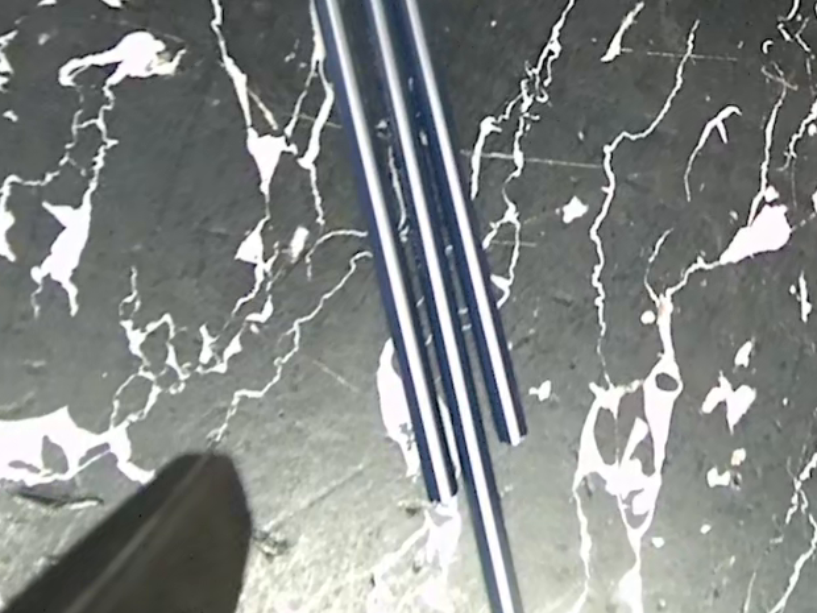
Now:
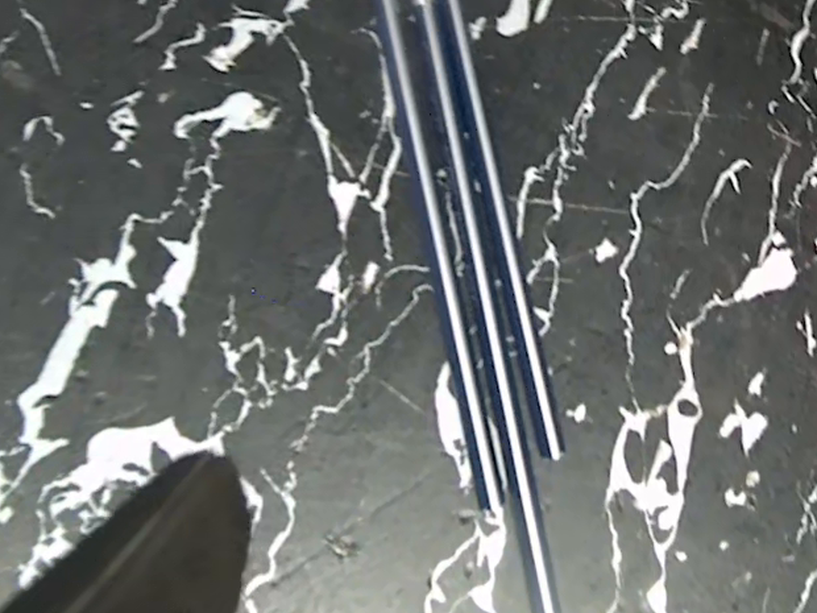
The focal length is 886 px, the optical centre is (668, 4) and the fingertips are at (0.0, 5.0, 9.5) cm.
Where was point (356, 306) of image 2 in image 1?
[283, 277]
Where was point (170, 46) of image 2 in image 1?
out of view
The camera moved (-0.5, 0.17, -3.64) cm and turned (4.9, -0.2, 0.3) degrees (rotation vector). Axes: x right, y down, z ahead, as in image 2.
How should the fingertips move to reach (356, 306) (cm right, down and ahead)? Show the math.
Match in image 1: (283, 277)
Lens distortion: small
Corrected for the turn = (283, 277) rotated by (-4.9, 0.2, -0.3) degrees = (276, 364)
Shift in x = 276 − 356 = -80 px
Pixels from centre = 276 − 668 = -392 px
Depth = (focal length × move right − pixels from centre × move ahead) ÷ shift = (886 × (-0.5) − (-392) × (-3.64)) ÷ (-80) = (-443 − 1426.88) ÷ (-80) = -1869.88 ÷ (-80) = 23.4 cm
Right of the camera ≈ -8.2 cm
Down from the camera ≈ 7.5 cm
From the fingertips = (right, down, depth) − fingertips = (-8.2, 7.5, 23.4) − (0.0, 5.0, 9.5) = (-8.2, 2.5, 13.9) cm
Is that point where the fingertips would close? no
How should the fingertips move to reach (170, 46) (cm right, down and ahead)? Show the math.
Match in image 1: out of view, so can't triangulate
Depth ≈ 22.8 cm
Right of the camera = (x − centre x) × depth ÷ focal length = (170 − 668) × 22.8 ÷ 886 = -12.8 cm
Down from the camera = (y − centre y) × depth ÷ focal length = (46 − 4) × 22.8 ÷ 886 = 1.1 cm
From the fingertips = (right, down, depth) − fingertips = (-12.8, 1.1, 22.8) − (0.0, 5.0, 9.5) = (-12.8, -3.9, 13.3) cm
Is that point where the fingertips would close? no
